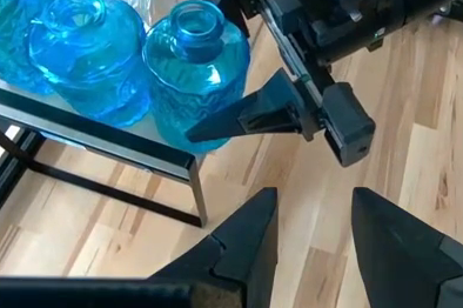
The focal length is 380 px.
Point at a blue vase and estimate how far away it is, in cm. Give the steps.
Position in the image: (195, 54)
Edges: (148, 67), (243, 85)
Apparent span = sqrt((243 - 148)^2 + (85 - 67)^2) = 97 px
Real span ≈ 5.7 cm
Distance = focal length * real span / apparent span = 380 * 5.7 / 97 = 22.3 cm
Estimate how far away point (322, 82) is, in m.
0.224
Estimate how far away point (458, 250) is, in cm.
6.9
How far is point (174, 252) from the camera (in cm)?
39.6
